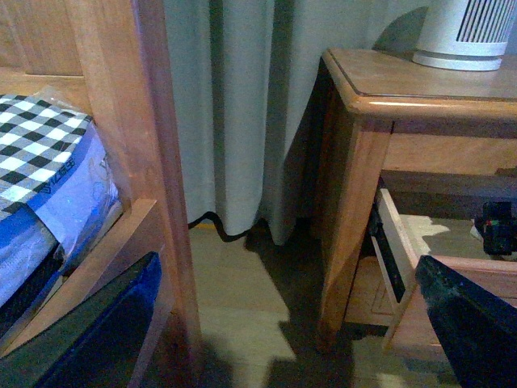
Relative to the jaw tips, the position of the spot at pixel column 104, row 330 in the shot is lower.
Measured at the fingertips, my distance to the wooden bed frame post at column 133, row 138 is 253mm.
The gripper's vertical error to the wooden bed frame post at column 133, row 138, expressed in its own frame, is 34mm down.
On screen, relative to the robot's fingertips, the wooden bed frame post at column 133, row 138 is higher.
